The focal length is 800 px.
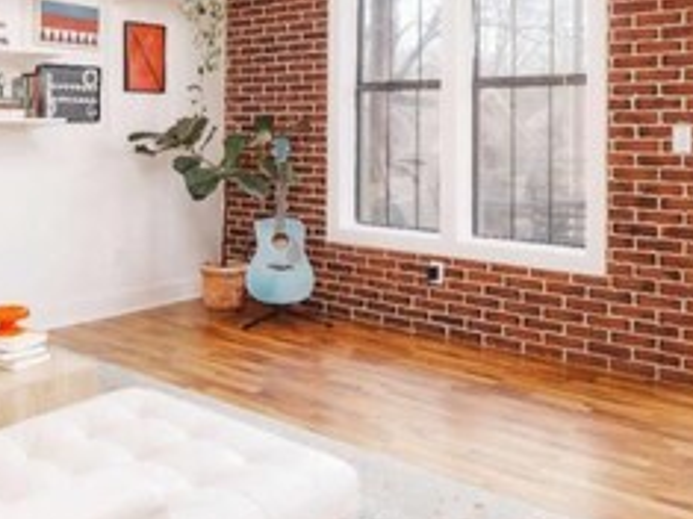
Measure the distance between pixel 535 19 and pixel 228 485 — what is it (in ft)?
11.3

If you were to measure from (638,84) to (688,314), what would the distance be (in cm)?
109

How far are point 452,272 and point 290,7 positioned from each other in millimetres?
1983

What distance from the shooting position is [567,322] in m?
4.40

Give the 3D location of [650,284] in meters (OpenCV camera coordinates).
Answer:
(1.39, 0.08, 4.17)

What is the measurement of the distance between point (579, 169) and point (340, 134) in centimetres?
142

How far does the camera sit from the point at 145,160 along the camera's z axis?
5.00 metres

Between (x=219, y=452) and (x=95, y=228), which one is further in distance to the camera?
(x=95, y=228)

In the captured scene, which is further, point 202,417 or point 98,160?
point 98,160

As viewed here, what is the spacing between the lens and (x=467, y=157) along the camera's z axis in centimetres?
468

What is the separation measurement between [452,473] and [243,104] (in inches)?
126

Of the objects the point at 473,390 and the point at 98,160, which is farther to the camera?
the point at 98,160

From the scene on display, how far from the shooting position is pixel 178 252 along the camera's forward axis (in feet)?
17.5

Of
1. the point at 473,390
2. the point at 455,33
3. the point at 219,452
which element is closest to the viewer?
the point at 219,452

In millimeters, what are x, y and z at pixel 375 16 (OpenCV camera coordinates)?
(172, -1542, 4978)

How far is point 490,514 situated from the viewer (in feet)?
8.77

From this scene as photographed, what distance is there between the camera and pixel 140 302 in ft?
16.6

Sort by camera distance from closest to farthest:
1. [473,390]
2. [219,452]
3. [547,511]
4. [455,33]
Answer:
[219,452], [547,511], [473,390], [455,33]

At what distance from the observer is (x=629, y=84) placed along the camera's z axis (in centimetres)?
409

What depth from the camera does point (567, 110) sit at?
14.5 feet

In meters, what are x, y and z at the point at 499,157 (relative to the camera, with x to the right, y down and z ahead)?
(0.82, -0.60, 4.64)

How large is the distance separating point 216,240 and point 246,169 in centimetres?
84

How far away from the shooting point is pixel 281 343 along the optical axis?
4.48 meters
